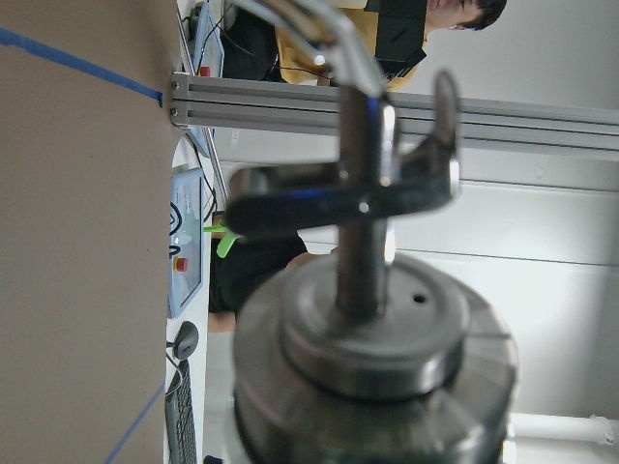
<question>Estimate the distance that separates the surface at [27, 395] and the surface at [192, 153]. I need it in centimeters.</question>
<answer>80.2</answer>
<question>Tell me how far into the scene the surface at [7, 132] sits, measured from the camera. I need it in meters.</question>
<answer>0.285</answer>
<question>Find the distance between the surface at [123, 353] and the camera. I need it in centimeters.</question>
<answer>49.7</answer>
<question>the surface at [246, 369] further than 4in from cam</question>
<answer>yes</answer>
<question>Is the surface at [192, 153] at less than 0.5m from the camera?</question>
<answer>no</answer>
